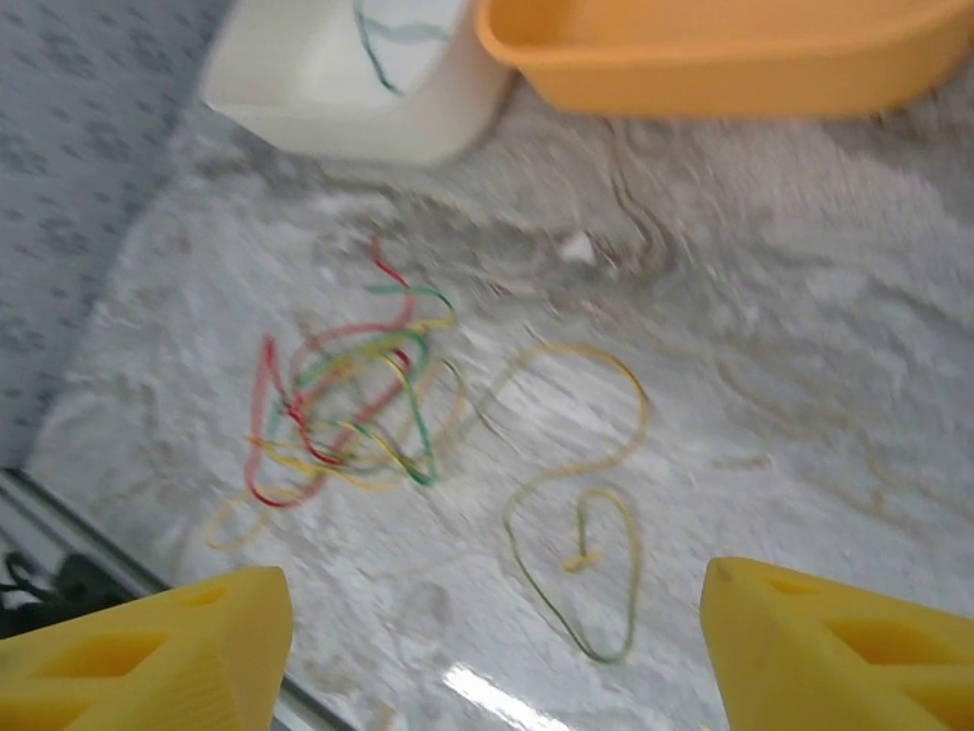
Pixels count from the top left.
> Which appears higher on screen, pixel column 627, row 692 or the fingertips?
the fingertips
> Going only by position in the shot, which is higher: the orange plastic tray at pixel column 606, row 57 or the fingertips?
the orange plastic tray at pixel column 606, row 57
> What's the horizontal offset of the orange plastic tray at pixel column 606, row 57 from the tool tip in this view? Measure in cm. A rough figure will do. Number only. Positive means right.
6
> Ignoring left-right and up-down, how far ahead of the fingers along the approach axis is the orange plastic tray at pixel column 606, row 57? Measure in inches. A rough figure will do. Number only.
10
